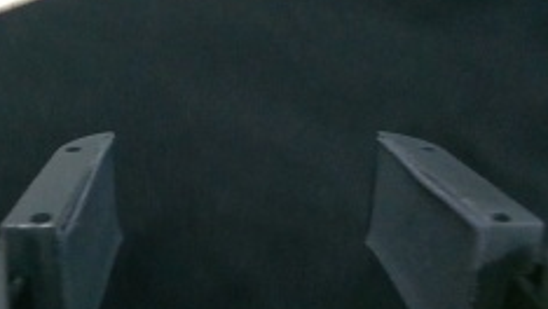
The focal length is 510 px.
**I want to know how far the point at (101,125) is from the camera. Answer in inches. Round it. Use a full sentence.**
The range from the camera to the point at (101,125) is 7 inches.

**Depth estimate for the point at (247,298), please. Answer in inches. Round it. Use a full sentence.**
In camera coordinates, the point at (247,298) has a depth of 7 inches.

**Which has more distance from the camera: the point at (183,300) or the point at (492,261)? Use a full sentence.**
As for the point at (492,261) and the point at (183,300), the farther away is the point at (183,300).

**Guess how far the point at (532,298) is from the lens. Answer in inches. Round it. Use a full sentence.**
The camera is separated from the point at (532,298) by 3 inches.

